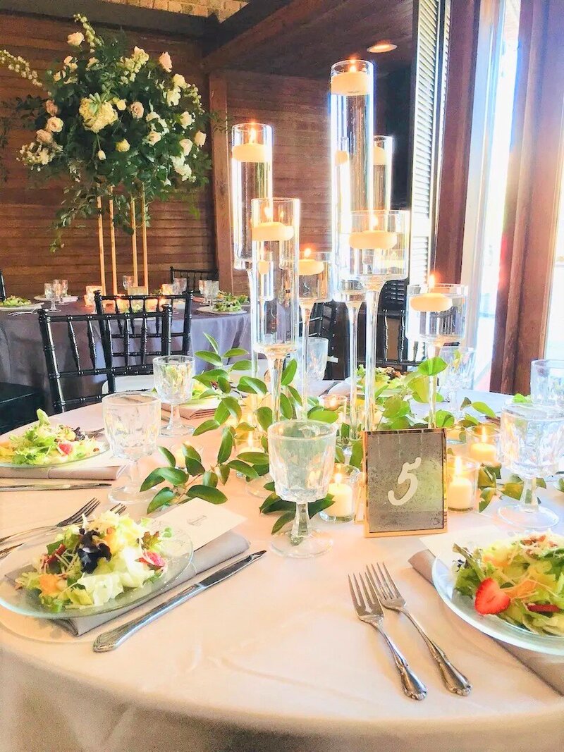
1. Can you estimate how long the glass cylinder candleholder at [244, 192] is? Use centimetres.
My estimate is 37.9 cm.
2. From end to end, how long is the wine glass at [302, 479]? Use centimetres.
I'd put the wine glass at [302, 479] at 14.8 cm.
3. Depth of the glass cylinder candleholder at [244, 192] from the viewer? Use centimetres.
The camera is 127.6 cm from the glass cylinder candleholder at [244, 192].
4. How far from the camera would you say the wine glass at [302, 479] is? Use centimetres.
91.1 cm or so.
